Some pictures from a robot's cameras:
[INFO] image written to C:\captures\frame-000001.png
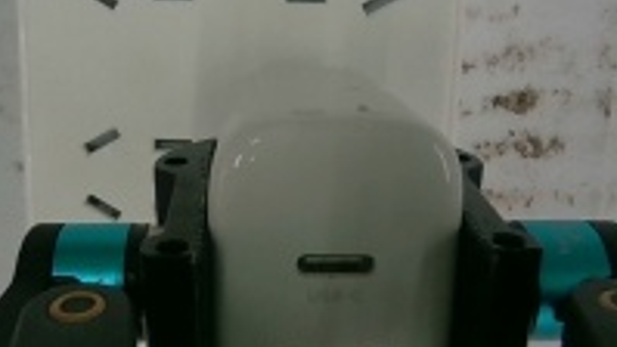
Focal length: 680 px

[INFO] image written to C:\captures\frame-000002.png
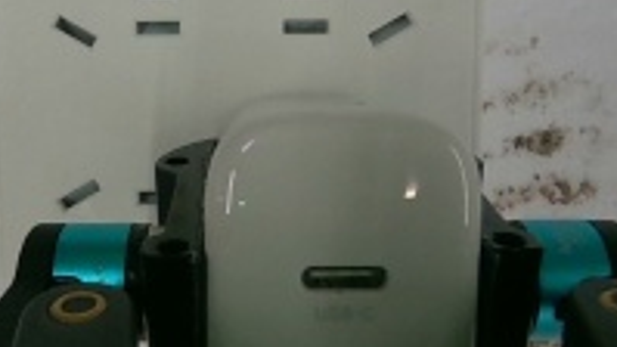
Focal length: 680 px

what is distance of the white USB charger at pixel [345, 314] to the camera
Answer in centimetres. 8.1cm
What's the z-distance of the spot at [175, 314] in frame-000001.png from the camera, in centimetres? 7.7cm
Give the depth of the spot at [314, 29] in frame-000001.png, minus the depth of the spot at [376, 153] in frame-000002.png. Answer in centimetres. 4.9cm
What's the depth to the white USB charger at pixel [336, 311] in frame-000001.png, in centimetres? 8.4cm
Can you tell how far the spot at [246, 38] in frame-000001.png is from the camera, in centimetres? 12.7cm
